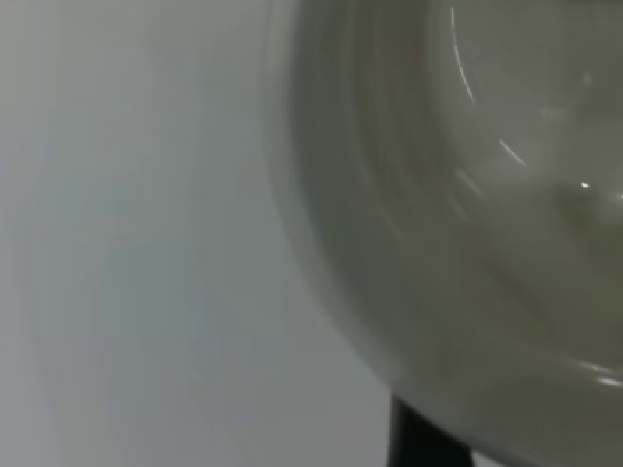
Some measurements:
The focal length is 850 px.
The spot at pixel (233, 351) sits 232 millimetres from the camera.
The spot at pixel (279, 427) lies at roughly 235 millimetres from the camera.
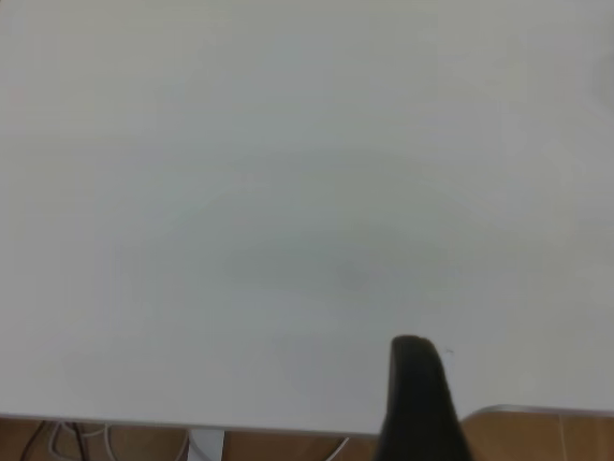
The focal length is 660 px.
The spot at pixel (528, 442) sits 1244 millimetres from the camera.
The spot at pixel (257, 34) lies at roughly 605 millimetres from the camera.
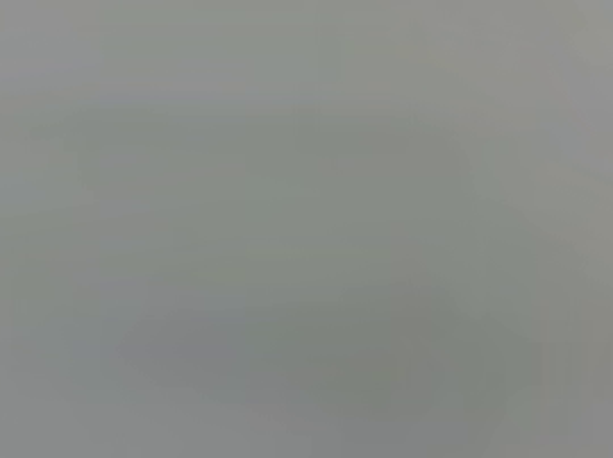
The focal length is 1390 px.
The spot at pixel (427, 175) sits 540 millimetres from the camera.
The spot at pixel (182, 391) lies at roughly 498 millimetres from the camera.
